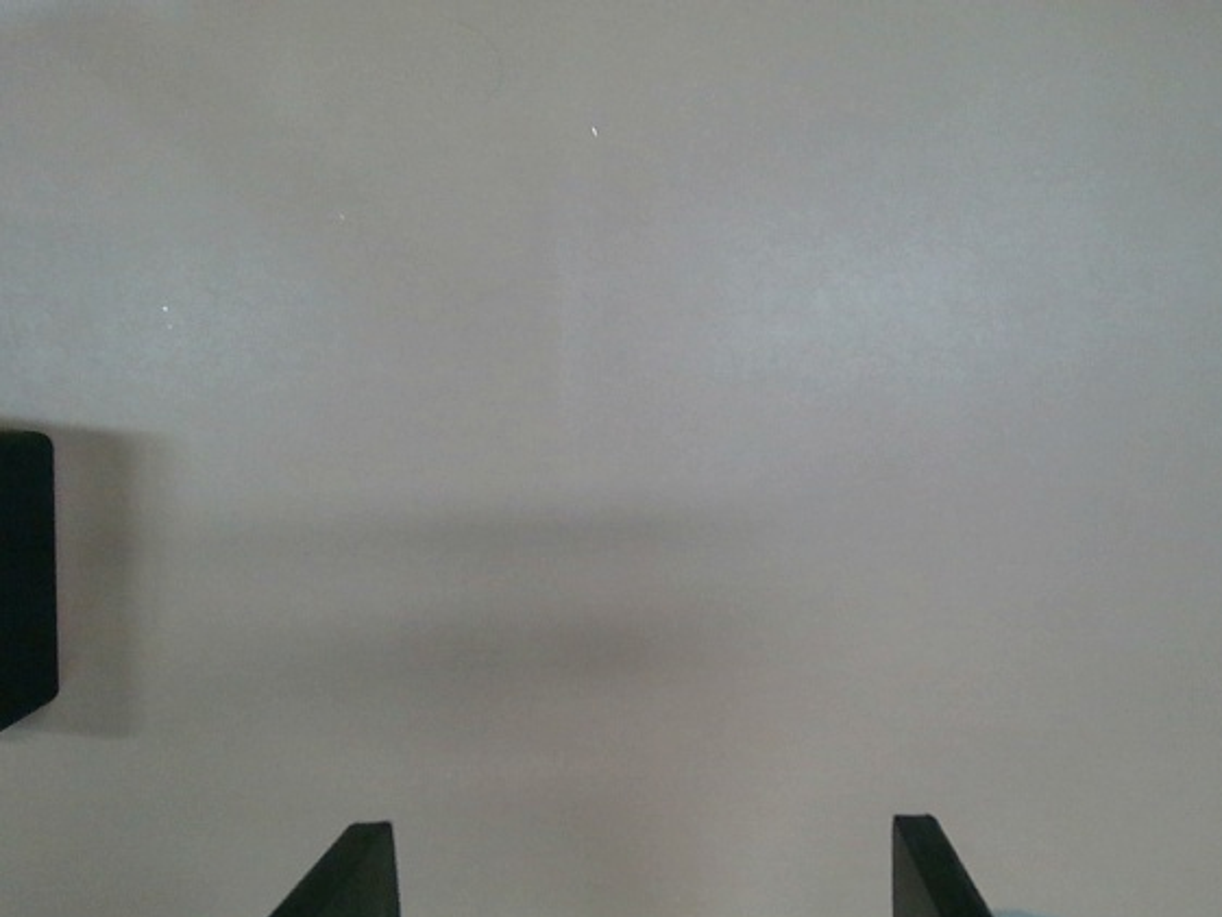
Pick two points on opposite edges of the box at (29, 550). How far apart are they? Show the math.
Physical span ≈ 21.8 cm
Endpoints: (29, 432), (29, 713)
Span in pixels = 713 - 432 = 281 px
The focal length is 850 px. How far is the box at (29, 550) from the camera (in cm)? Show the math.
Distance from the camera = focal length · physical span / span in pixels = 850 · 21.8 / 281 = 65.9 cm
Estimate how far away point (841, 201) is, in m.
0.60
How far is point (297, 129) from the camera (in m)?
0.61
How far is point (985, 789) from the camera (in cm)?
66.9
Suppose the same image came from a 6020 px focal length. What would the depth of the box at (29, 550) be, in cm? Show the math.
Distance from the camera = focal length · physical span / span in pixels = 6020 · 21.8 / 281 = 467.0 cm
